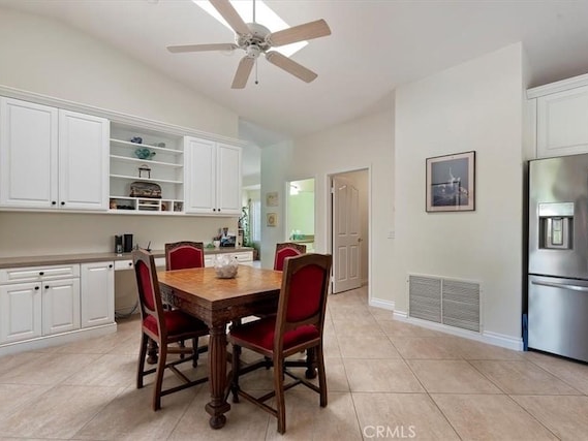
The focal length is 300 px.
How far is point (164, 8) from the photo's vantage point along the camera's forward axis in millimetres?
3004

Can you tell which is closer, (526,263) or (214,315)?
(214,315)

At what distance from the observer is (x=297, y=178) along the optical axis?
5.82 m

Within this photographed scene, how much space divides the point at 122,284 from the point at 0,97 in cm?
233

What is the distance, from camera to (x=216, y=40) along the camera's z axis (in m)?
3.35

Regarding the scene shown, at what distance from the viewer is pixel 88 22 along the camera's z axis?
3367mm

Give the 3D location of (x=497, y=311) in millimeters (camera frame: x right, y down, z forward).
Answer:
(2049, 915, 3011)

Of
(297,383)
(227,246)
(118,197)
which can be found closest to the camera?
(297,383)

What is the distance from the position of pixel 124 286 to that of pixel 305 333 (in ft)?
9.87

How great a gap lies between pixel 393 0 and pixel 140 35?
2.78 m

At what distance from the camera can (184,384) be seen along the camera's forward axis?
212 cm

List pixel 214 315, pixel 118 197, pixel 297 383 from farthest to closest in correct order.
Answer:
pixel 118 197
pixel 297 383
pixel 214 315

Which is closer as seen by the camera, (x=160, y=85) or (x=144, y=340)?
(x=144, y=340)

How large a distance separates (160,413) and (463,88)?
4004 millimetres

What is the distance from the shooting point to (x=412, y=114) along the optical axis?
3661 mm

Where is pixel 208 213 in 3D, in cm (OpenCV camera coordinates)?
(-126, -11, 444)

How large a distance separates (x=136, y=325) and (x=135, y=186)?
177cm

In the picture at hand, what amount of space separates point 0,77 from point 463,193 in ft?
16.3

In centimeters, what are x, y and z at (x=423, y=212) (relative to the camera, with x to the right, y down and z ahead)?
(155, -10, 359)

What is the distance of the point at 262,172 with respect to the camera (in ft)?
21.9

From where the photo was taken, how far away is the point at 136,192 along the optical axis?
156 inches

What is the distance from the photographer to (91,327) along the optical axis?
10.5 feet
